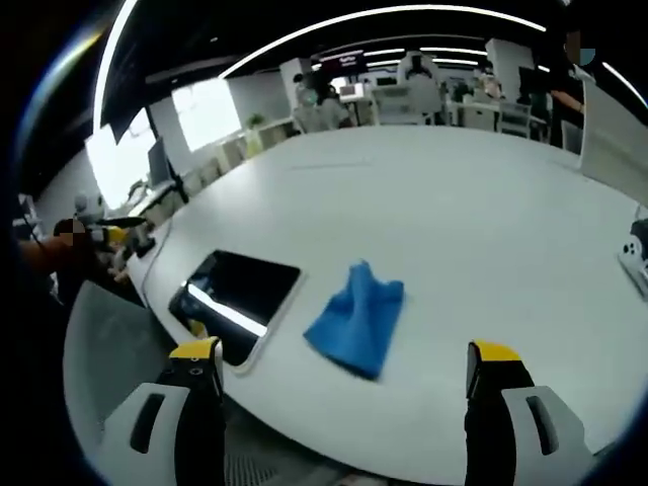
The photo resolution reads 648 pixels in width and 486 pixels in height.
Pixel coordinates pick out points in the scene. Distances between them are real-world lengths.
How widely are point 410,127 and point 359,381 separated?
1087 mm

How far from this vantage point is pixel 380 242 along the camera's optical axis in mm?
302

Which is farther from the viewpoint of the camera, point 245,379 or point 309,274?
point 309,274

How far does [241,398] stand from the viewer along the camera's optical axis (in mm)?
163

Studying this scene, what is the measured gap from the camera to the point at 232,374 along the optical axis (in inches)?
7.33

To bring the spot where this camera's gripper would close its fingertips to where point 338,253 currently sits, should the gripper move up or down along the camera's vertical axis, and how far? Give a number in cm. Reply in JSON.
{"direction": "up", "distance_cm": 4.7}

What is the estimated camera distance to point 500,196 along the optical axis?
0.326m

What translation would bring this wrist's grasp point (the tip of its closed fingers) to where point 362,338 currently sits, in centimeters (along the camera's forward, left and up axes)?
(5.7, -1.5, -2.9)

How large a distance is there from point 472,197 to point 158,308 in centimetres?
63.5

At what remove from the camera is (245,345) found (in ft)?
0.686

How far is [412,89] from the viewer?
150.7cm

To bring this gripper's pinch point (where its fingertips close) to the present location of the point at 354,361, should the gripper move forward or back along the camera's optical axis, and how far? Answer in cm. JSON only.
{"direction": "forward", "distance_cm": 4.3}

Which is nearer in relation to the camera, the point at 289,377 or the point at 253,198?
the point at 289,377

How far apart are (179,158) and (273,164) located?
374.7 centimetres

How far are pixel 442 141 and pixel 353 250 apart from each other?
0.637m

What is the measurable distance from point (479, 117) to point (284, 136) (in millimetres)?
3718

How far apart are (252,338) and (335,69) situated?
3.611m

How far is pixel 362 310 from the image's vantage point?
20.6 centimetres

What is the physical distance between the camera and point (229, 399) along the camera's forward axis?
0.533ft

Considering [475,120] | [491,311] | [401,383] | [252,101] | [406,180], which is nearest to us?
[401,383]

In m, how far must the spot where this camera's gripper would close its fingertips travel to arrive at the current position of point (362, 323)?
0.072

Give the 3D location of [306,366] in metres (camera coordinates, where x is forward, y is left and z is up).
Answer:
(0.186, 0.027, -0.117)

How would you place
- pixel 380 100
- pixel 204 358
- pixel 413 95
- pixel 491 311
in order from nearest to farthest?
pixel 204 358
pixel 491 311
pixel 413 95
pixel 380 100

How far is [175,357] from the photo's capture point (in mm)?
72

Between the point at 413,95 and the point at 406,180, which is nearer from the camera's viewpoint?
the point at 406,180

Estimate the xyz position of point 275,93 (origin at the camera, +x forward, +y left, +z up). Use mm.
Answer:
(4265, 1484, 3919)

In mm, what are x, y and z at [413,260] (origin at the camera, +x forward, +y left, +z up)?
(262, -102, -17)
